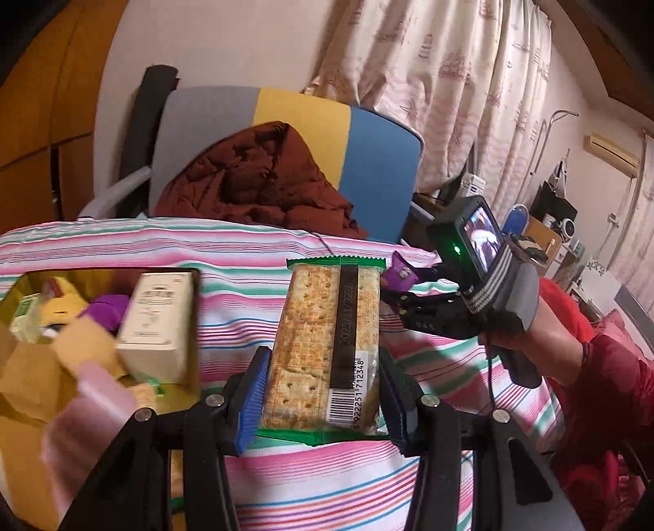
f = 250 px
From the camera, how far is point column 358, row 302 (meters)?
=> about 0.124 meters
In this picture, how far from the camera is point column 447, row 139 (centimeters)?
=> about 102.4 centimeters
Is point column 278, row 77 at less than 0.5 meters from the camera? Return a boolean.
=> false
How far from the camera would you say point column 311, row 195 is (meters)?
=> about 0.734 meters
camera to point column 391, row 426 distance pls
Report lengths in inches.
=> about 3.0 inches
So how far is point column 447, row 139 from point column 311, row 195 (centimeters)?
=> about 89.2 centimeters
